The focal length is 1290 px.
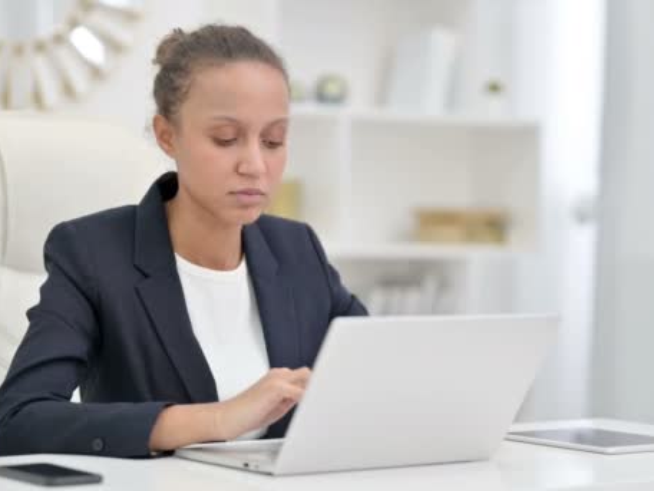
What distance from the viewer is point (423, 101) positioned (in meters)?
3.96

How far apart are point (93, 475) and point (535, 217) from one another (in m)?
3.11

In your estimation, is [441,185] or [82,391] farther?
[441,185]

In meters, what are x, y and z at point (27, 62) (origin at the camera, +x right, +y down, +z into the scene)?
(-0.75, -0.46, 3.24)

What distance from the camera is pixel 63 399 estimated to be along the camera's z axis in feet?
4.85

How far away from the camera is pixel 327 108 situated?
149 inches

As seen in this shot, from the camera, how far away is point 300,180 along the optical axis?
3.91 metres

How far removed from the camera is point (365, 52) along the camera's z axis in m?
4.09

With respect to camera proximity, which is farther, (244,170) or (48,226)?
(48,226)

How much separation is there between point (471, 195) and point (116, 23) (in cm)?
145

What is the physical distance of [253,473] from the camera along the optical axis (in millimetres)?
1190

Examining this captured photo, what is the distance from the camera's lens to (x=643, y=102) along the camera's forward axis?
2.65 meters

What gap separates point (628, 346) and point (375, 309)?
1365 millimetres

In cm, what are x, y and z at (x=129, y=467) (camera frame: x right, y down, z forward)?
(-19, 21, 123)

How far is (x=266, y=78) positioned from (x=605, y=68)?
4.42 feet

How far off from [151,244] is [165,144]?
0.15 metres

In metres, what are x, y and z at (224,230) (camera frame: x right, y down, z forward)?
(-0.14, -0.02, 1.71)

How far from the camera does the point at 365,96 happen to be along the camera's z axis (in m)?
4.09

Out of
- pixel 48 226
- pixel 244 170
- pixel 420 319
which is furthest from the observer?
pixel 48 226

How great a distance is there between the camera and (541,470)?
1.25m

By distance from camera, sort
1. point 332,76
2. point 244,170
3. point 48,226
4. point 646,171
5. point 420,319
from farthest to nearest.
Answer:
1. point 332,76
2. point 646,171
3. point 48,226
4. point 244,170
5. point 420,319

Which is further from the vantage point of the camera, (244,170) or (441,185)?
(441,185)

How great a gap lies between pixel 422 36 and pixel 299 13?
0.39 m
